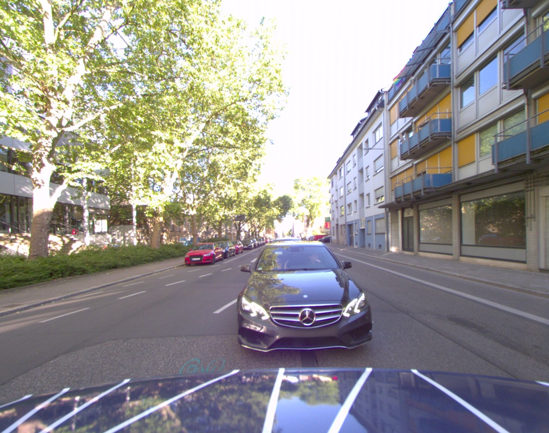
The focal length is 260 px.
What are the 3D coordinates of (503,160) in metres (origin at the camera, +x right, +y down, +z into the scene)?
(7.56, -1.82, 8.46)

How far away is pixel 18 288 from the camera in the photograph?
8.53 meters

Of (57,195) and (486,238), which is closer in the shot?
(57,195)

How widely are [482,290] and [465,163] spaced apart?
24.4ft

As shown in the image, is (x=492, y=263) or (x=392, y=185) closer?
(x=492, y=263)

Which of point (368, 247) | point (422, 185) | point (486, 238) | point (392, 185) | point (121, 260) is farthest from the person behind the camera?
point (368, 247)

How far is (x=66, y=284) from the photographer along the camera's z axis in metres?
10.1

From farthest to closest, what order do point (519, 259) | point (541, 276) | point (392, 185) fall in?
1. point (392, 185)
2. point (519, 259)
3. point (541, 276)

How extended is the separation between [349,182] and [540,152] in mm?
27500

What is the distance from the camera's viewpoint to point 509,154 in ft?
27.1

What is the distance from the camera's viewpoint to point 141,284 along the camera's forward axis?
35.4ft

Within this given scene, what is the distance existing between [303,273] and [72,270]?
414 inches

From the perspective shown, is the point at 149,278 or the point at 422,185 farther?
the point at 422,185

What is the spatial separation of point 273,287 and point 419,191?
1281 cm

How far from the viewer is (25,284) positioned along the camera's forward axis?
347 inches

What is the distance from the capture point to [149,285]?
32.7 feet

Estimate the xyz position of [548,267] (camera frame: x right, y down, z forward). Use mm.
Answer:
(9128, 1710, 8169)

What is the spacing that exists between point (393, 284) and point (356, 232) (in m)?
24.0

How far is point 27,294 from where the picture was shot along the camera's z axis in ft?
27.7

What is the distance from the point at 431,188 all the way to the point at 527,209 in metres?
4.40

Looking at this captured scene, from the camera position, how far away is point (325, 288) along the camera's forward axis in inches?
138

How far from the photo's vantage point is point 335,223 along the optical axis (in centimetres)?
4487

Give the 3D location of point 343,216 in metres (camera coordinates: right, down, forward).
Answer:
(10.35, 0.15, 38.34)
